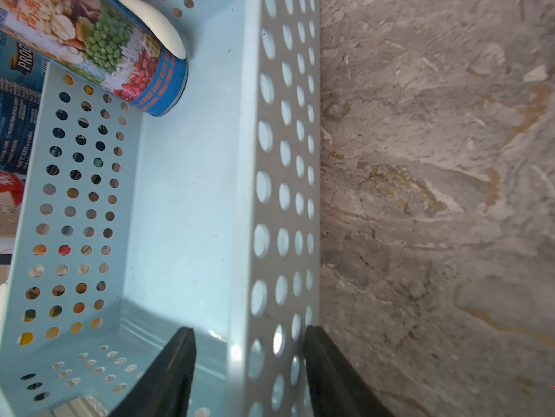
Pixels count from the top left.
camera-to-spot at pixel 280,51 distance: 9.3 cm
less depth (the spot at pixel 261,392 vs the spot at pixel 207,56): the spot at pixel 261,392
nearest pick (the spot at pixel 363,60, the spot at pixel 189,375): the spot at pixel 189,375
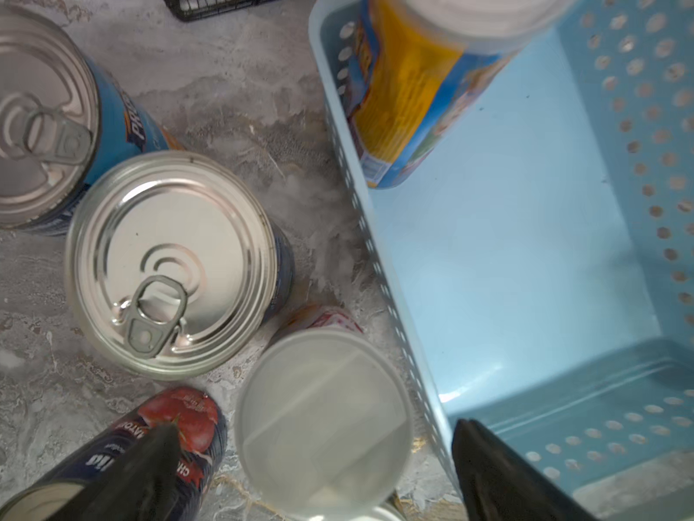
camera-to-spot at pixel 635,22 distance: 20.5 cm
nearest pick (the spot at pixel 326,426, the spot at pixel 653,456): the spot at pixel 326,426
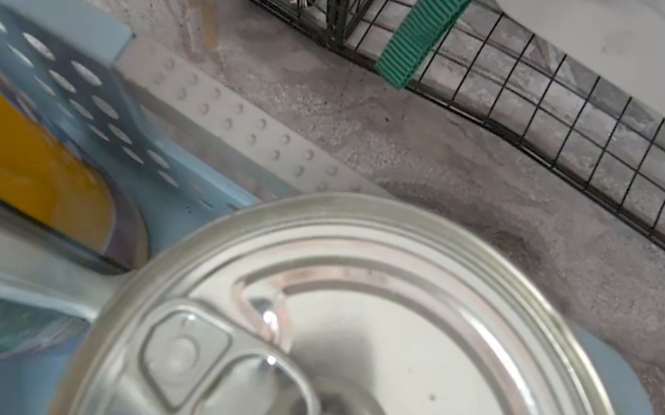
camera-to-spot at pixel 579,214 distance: 20.7 cm
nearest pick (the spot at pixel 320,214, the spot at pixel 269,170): the spot at pixel 320,214
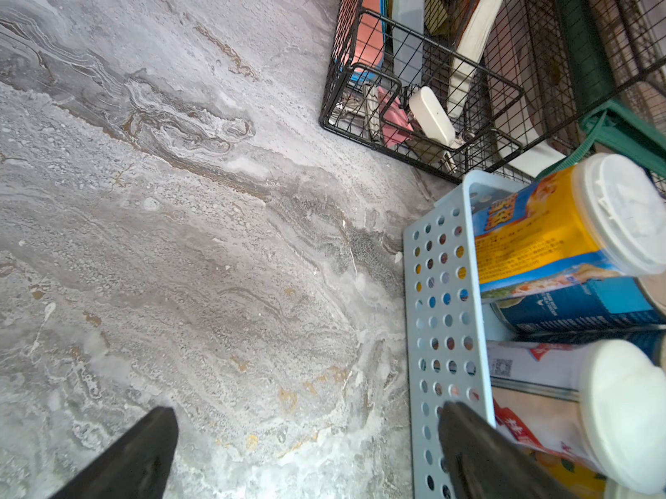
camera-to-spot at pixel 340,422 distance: 20.9 cm
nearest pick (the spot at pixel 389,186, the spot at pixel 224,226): the spot at pixel 224,226
